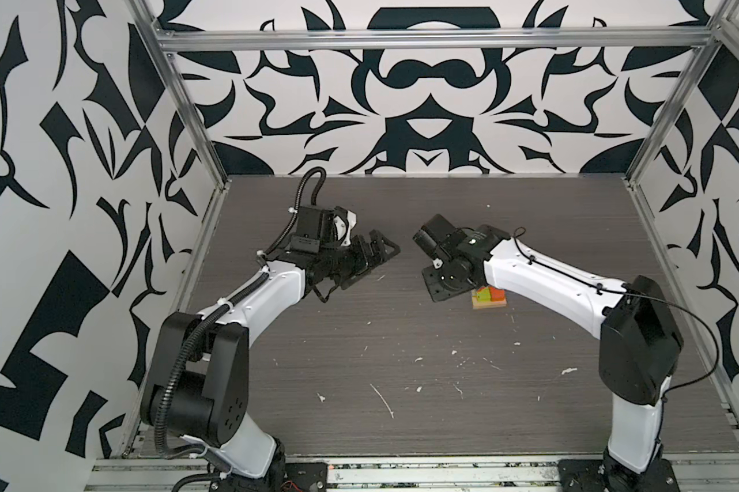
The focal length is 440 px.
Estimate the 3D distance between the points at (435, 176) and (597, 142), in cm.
45.1
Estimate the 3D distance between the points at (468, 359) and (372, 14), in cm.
75.5
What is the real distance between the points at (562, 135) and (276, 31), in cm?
76.3
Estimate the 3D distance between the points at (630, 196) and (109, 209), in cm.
126.5
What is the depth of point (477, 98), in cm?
109.9
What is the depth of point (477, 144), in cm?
120.0
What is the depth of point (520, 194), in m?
1.243
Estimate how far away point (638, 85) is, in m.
1.056
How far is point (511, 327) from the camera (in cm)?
94.7
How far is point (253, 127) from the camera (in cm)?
115.3
